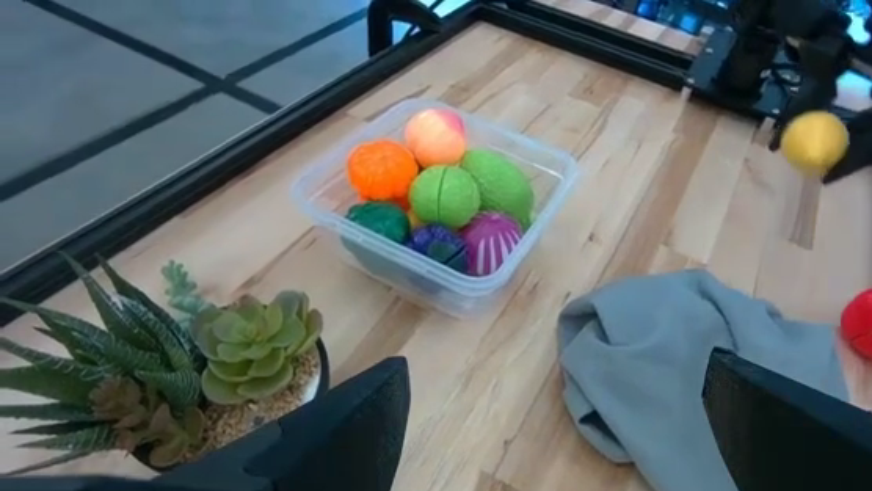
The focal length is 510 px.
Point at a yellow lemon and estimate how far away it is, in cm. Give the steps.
Position in the image: (817, 138)
Opposite edges: (796, 119), (834, 164)
Size in the image = √((834 − 796)² + (164 − 119)²) = 59 px
True size ≈ 4.3 cm
Depth = focal length × true size ÷ size in the image = 510 × 4.3 ÷ 59 = 37.2 cm
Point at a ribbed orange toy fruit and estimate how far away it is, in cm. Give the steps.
Position in the image: (381, 167)
Opposite edges: (347, 170), (417, 170)
Size in the image = 417 − 347 = 70 px
True size ≈ 5.1 cm
Depth = focal length × true size ÷ size in the image = 510 × 5.1 ÷ 70 = 37.2 cm
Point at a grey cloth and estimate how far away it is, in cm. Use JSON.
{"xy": [643, 328], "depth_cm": 33.3}
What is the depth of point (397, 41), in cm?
65.9
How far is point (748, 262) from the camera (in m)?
0.462
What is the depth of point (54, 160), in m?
1.638
